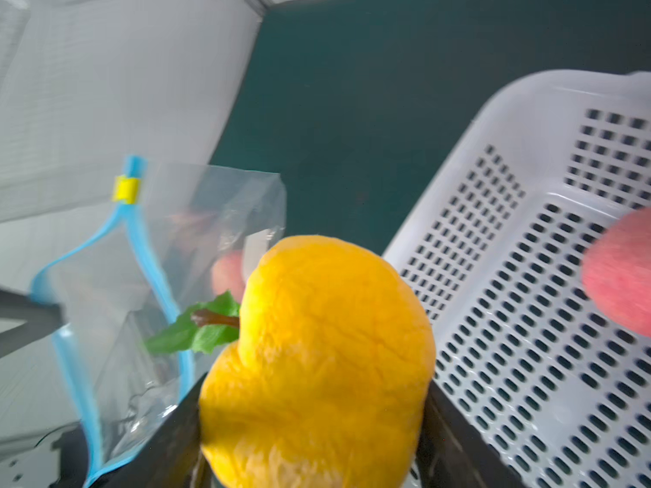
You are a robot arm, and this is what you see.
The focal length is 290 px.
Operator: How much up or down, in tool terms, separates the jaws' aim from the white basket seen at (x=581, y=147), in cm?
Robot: up: 4.2
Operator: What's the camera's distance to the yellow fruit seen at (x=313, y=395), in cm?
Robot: 6.9
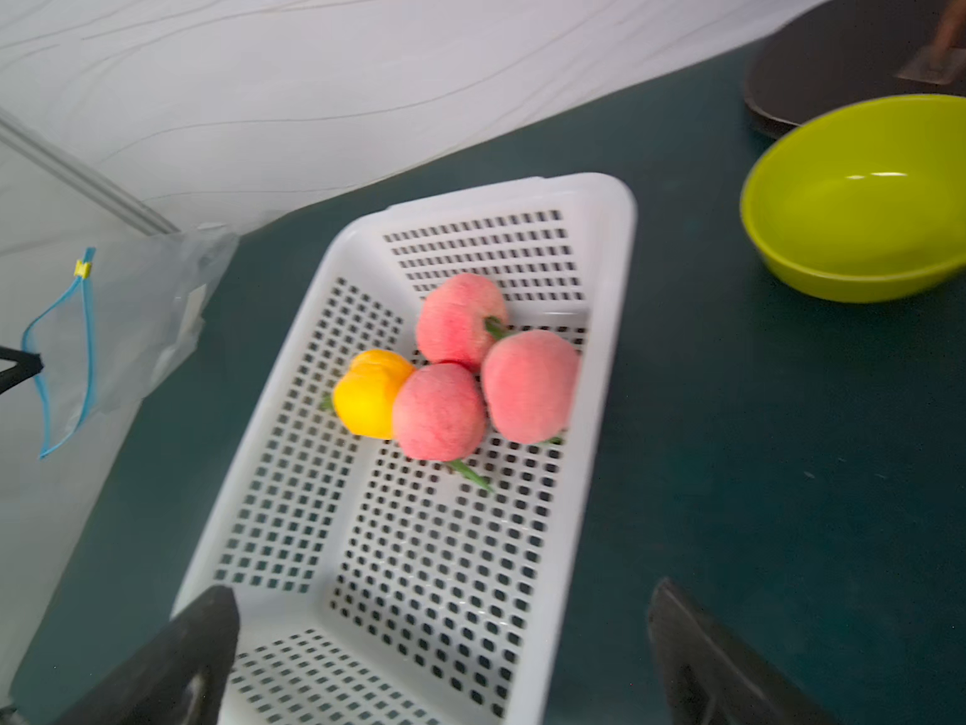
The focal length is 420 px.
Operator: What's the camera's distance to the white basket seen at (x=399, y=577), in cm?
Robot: 33.3
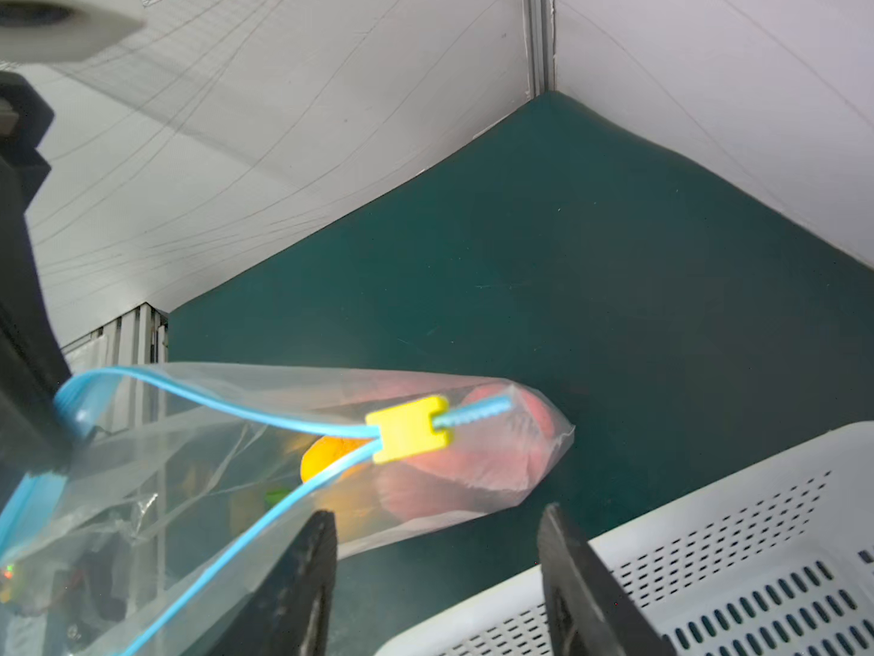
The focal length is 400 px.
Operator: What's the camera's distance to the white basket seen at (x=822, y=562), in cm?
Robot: 27.5
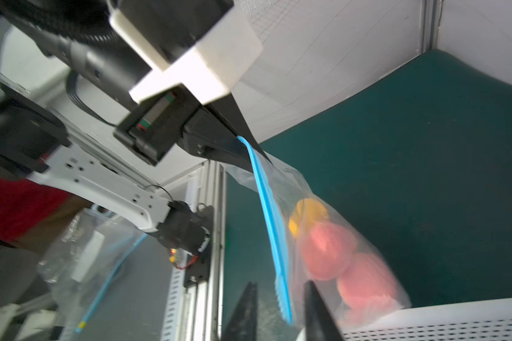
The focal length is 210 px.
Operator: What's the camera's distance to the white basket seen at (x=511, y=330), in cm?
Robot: 21.1
